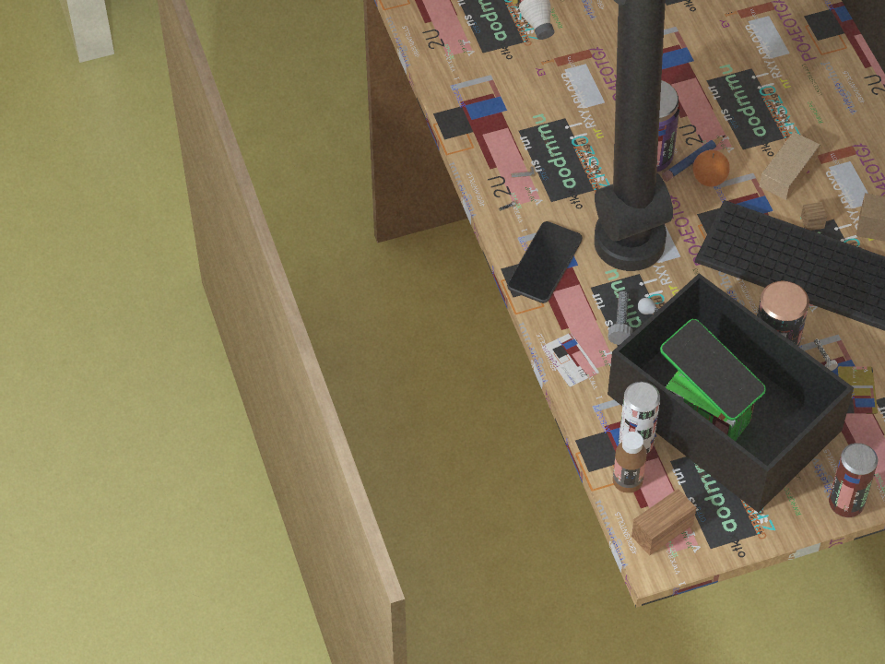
A string stretched from the card located at column 861, row 388 to the block located at column 664, row 522 would measure 1.4 feet.
Seen from the camera, the cube located at column 813, row 216 lies at a depth of 11.8 feet.
The real-world distance between the cube located at column 813, row 216 and the spot at pixel column 227, row 509 is approximately 4.2 feet.
In the real scene, the spot at pixel column 558, row 453 and the spot at pixel column 549, row 250 are separated by 2.5 feet, point to point.
Comparing the block located at column 664, row 522 with the spot at pixel column 239, row 518, the nearer to the camera is the block located at column 664, row 522.
The card located at column 861, row 388 lies at roughly 11.3 feet from the camera.
